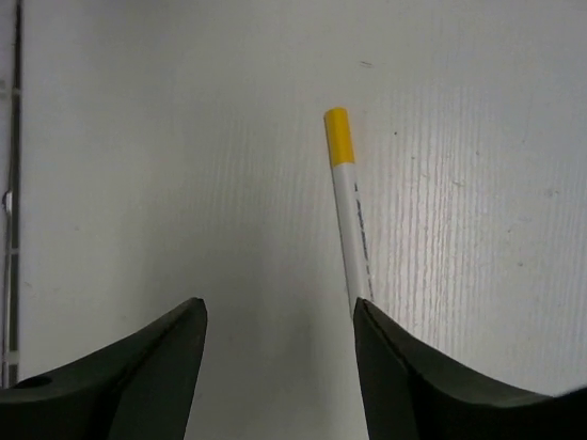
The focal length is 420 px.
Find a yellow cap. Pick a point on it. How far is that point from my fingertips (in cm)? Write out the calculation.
Where the fingertips would meet: at (279, 309), depth ≈ 14.9 cm
Yellow cap: at (337, 130), depth ≈ 22.4 cm
Ahead = object depth - fingertip depth = 22.4 - 14.9 = 7.5 cm
Right of the fingertips ≈ 2.8 cm
Down from the fingertips ≈ -8.7 cm
Straight-line distance = √(ahead² + right² + down²) = √(7.5² + 2.8² + (-8.7)²) = 11.8 cm
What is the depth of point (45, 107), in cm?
24.4
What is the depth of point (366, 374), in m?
0.125
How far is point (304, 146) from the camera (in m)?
0.233
